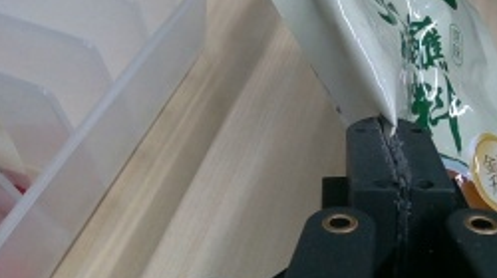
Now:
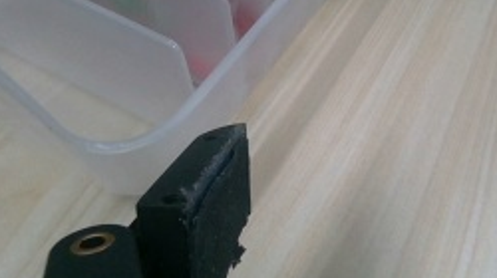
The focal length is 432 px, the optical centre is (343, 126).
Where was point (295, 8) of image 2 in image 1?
[74, 183]
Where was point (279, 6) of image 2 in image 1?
[20, 214]
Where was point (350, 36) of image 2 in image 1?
[180, 172]
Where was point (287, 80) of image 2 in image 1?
[96, 254]
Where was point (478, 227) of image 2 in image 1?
out of view
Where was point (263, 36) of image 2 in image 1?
[6, 255]
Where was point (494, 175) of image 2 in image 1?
out of view
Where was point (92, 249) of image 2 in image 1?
on the gripper
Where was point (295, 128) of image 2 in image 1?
out of view
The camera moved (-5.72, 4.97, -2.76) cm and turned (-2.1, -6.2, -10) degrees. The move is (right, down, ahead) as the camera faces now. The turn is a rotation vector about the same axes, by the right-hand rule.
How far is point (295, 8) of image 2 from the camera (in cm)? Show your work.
In image 1: (74, 183)
Lens distortion: small
Corrected for the turn = (74, 183) rotated by (2.1, 6.2, 10) degrees = (131, 123)
Disparity in x = 131 - 295 = -164 px
Pixels from centre = 131 - 343 = -212 px
Depth = (focal length × move right - pixels from centre × move ahead) / disparity = (432 × (-5.72) - (-212) × (-2.76)) / (-164) = (-2471.04 - 585.12) / (-164) = -3056.16 / (-164) = 18.6 cm
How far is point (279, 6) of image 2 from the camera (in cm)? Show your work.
In image 1: (20, 214)
Lens distortion: small
Corrected for the turn = (20, 214) rotated by (2.1, 6.2, 10) degrees = (81, 143)
Disparity in x = 81 - 279 = -198 px
Pixels from centre = 81 - 343 = -262 px
Depth = (focal length × move right - pixels from centre × move ahead) / disparity = (432 × (-5.72) - (-262) × (-2.76)) / (-198) = (-2471.04 - 723.12) / (-198) = -3194.16 / (-198) = 16.1 cm
